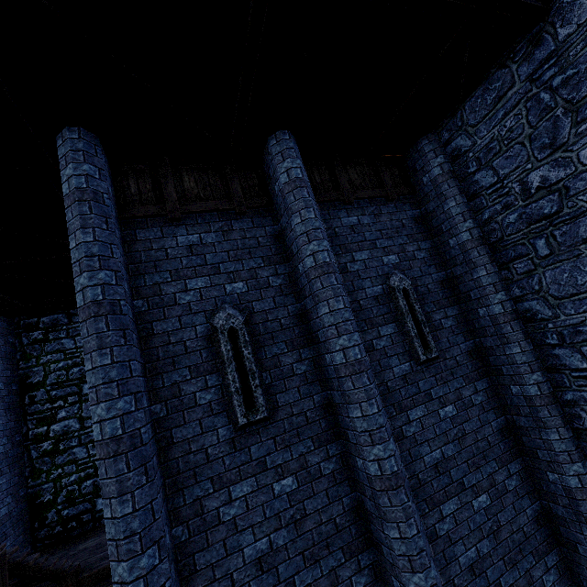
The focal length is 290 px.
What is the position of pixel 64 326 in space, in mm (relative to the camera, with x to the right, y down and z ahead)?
(-7864, 1119, 10086)

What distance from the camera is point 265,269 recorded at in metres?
5.04

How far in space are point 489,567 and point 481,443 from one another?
1800 millimetres

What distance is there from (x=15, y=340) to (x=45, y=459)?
388 cm

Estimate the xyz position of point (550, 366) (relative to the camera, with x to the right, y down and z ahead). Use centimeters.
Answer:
(446, 127, 509)

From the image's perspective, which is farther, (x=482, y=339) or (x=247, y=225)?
(x=482, y=339)

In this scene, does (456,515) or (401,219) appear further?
(401,219)

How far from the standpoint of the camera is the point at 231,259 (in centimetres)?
491

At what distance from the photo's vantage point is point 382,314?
18.0 feet

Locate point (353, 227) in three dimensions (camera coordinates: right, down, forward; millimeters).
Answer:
(1203, -1332, 5879)

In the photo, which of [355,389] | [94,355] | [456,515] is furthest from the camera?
[456,515]

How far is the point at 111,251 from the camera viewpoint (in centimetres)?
369

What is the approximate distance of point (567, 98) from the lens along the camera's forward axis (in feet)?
13.9

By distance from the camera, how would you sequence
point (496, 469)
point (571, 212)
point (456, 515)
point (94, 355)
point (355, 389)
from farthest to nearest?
point (496, 469)
point (456, 515)
point (571, 212)
point (355, 389)
point (94, 355)

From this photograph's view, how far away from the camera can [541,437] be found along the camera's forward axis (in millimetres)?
5141

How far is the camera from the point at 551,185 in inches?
181

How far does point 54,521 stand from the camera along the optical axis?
339 inches

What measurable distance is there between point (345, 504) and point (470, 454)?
254 centimetres

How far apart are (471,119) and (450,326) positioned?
396 centimetres

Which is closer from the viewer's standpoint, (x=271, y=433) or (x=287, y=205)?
(x=271, y=433)

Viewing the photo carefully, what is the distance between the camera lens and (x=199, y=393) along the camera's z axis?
4.18 m

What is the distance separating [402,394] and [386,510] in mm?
1818

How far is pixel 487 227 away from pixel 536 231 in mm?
831
